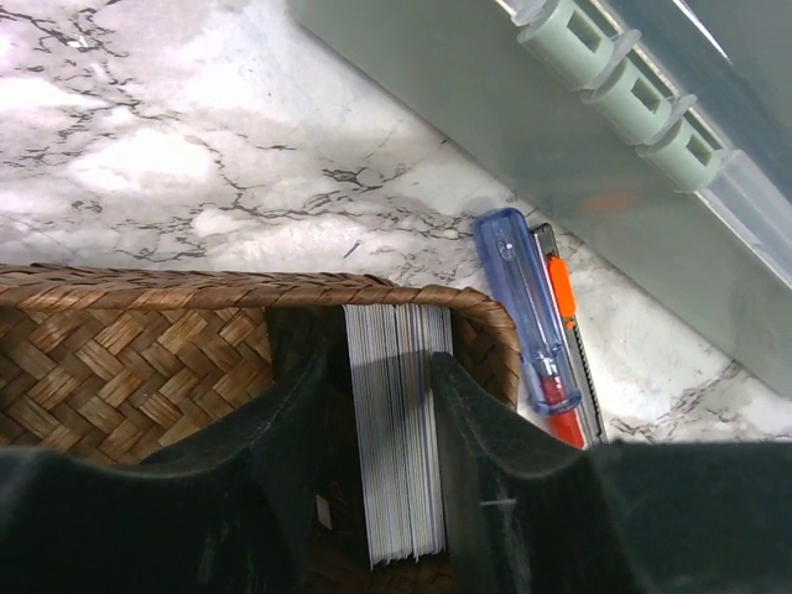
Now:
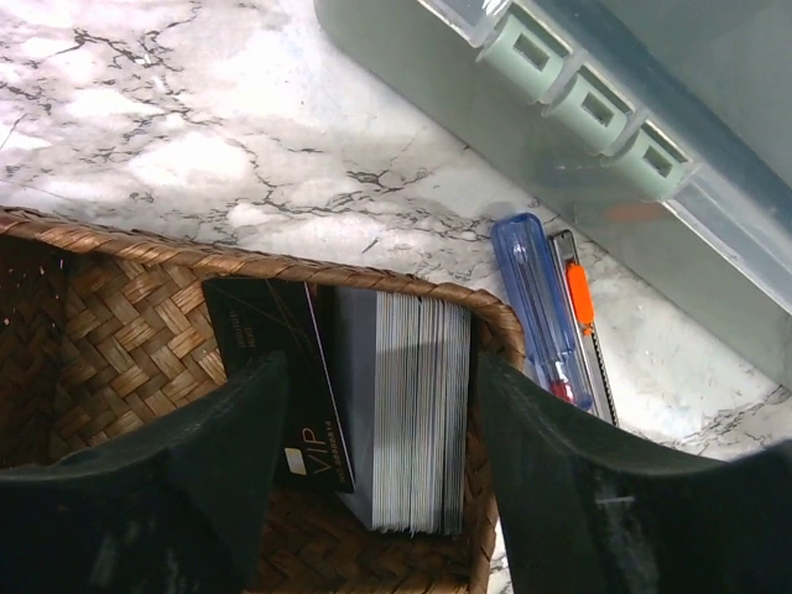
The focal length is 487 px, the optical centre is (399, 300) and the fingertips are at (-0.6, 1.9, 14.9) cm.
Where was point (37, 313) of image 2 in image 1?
out of view
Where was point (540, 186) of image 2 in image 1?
[519, 179]
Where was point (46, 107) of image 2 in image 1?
out of view
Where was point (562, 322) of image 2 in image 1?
[549, 316]
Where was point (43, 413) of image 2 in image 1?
out of view
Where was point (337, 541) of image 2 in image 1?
[336, 584]
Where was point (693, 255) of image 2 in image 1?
[689, 243]
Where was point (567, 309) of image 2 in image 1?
[551, 304]
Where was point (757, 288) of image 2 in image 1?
[773, 275]
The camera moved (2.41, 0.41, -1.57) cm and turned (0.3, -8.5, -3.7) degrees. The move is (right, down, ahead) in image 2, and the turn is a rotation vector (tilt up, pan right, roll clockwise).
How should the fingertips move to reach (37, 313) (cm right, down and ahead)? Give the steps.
Same point in image 1: out of view, so can't triangulate
Estimated depth: about 16.6 cm
Right of the camera: about -12.5 cm
Down from the camera: about 0.5 cm
Offset = (right, down, depth) - fingertips = (-12.5, 0.5, 16.6) - (-0.6, 1.9, 14.9) = (-11.9, -1.4, 1.7) cm
Between the fingers? no
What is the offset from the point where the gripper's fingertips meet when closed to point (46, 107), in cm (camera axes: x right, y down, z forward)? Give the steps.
Same point in image 1: out of view, so can't triangulate
Estimated depth: about 17.6 cm
Right of the camera: about -13.0 cm
Down from the camera: about -7.1 cm
Offset = (right, down, depth) - fingertips = (-13.0, -7.1, 17.6) - (-0.6, 1.9, 14.9) = (-12.4, -9.0, 2.7) cm
Between the fingers? no
